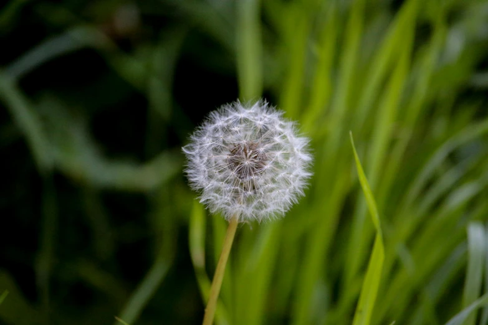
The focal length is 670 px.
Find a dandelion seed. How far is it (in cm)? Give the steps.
Location: (248, 162)
Edge pixels: (190, 142), (306, 181)
Size in pixels = sqrt((306 - 190)^2 + (181 - 142)^2) = 122 px
True size ≈ 4.1 cm
Distance from the camera = focal length * true size / size in pixels = 670 * 4.1 / 122 = 22.5 cm
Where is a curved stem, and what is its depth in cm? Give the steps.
Location: (220, 272)
Edge pixels: (206, 324), (235, 215)
Size in pixels = sqrt((235 - 206)^2 + (324 - 215)^2) = 113 px
True size ≈ 3.5 cm
Distance from the camera = focal length * true size / size in pixels = 670 * 3.5 / 113 = 20.8 cm
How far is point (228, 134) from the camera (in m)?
0.23
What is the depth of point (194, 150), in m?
0.23
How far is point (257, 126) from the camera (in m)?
0.24
